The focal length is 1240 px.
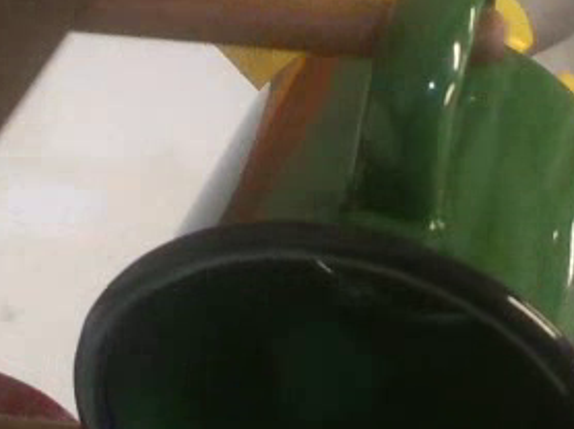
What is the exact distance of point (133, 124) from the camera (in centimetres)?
59.7

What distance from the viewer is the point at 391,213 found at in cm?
17.0

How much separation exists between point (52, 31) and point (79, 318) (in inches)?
13.43

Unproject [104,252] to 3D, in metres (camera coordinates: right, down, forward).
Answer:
(-0.078, 0.016, 0.539)

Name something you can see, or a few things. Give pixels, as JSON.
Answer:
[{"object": "green mug", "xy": [496, 194]}]

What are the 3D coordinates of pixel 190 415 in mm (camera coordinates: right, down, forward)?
(-17, 35, 218)

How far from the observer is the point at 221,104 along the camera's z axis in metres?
0.646

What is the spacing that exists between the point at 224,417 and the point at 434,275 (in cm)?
7.3

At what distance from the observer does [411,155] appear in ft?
0.553

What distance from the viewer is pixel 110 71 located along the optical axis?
610mm

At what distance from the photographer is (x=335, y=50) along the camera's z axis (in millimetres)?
191

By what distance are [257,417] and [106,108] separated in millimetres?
387

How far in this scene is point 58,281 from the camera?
51.6 cm

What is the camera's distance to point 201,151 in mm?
615
